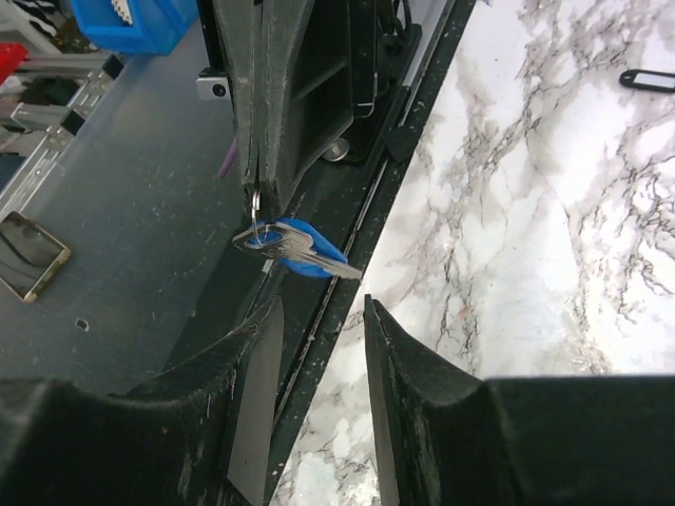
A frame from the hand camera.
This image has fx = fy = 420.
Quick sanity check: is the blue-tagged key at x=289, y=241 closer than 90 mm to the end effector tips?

Yes.

